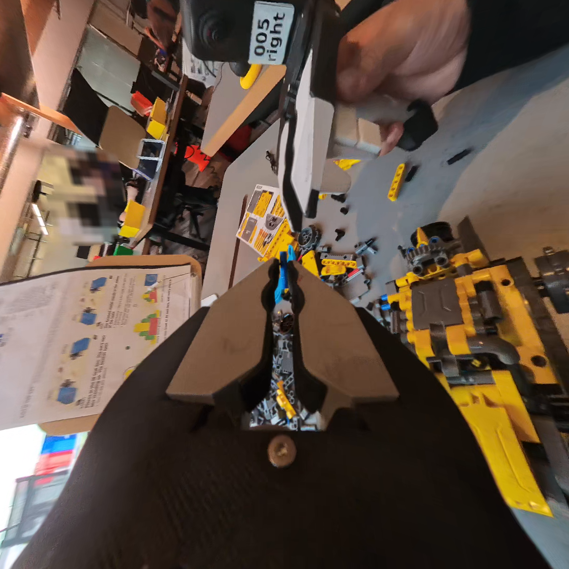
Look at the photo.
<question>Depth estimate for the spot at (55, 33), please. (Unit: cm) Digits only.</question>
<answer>453.0</answer>
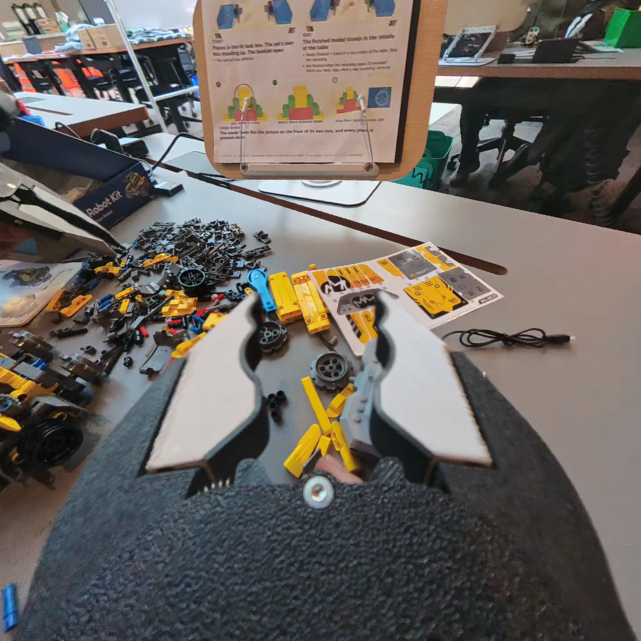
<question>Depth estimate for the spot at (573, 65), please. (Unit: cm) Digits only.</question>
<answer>95.6</answer>
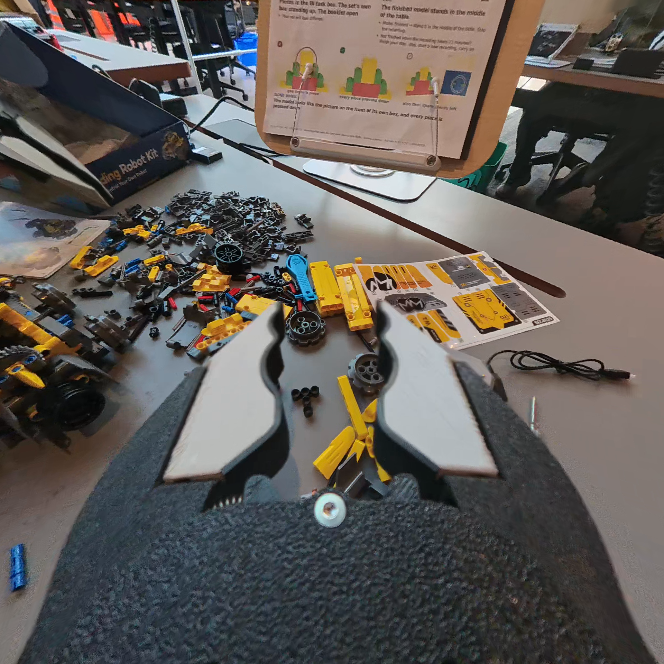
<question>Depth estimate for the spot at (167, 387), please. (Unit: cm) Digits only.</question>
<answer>23.9</answer>
